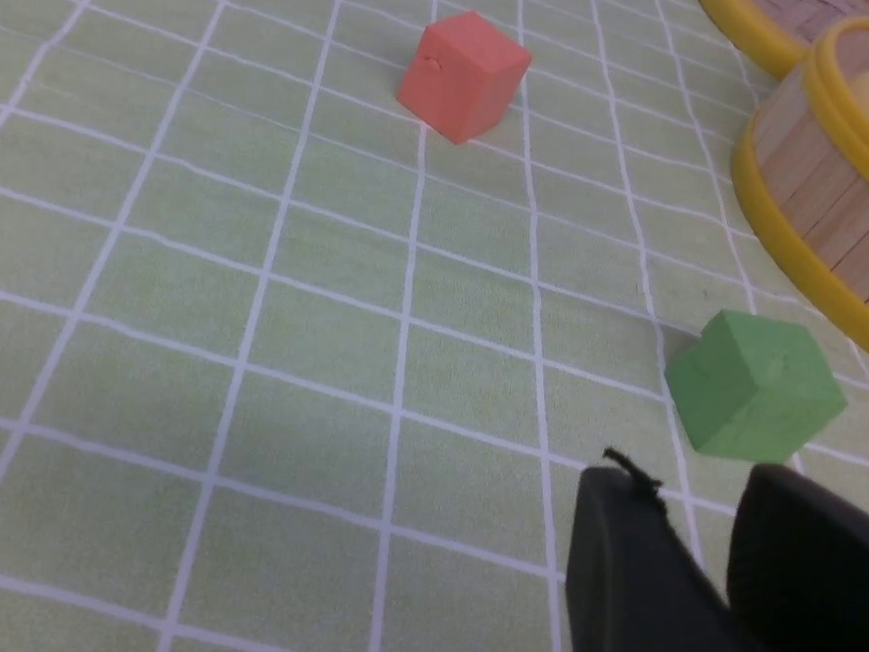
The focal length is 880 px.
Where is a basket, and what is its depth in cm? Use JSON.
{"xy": [856, 219], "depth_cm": 35.5}
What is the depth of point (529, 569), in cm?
23.8
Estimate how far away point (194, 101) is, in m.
0.33
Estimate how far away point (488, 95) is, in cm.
35.7
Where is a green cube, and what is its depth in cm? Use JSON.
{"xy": [753, 384], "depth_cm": 27.1}
